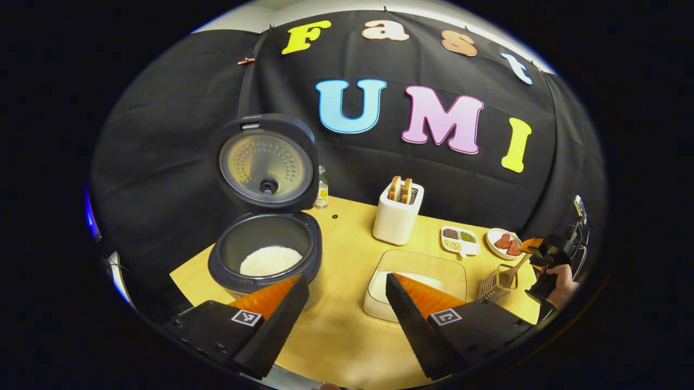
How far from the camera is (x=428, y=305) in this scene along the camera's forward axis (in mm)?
80

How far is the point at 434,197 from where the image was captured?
0.711 meters

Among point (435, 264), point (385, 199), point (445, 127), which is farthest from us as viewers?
point (445, 127)

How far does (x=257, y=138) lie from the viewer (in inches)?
10.20

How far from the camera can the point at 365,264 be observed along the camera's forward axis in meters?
0.453

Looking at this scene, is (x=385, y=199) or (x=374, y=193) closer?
(x=385, y=199)

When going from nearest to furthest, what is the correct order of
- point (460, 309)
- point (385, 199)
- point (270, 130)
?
point (460, 309)
point (270, 130)
point (385, 199)

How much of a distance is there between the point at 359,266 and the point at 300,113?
30.32 inches

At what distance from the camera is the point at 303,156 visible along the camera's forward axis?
0.993 ft

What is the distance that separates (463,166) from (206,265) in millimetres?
1028

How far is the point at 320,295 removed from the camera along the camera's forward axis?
0.344 metres

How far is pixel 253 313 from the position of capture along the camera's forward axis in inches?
2.69

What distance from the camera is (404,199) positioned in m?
0.488

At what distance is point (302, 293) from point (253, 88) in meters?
1.096

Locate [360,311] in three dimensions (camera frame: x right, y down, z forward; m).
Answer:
(0.030, 0.287, 0.313)

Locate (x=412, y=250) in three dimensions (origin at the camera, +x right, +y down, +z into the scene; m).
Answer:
(0.210, 0.186, 0.503)

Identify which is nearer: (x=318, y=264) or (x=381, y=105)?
(x=318, y=264)

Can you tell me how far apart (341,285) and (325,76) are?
0.914m

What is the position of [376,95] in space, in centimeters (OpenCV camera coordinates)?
(12.1, -49.5, 59.5)

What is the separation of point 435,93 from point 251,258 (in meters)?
0.905

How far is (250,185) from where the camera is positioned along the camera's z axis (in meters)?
0.346

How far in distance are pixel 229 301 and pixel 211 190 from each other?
713 mm

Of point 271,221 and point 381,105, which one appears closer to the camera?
point 271,221
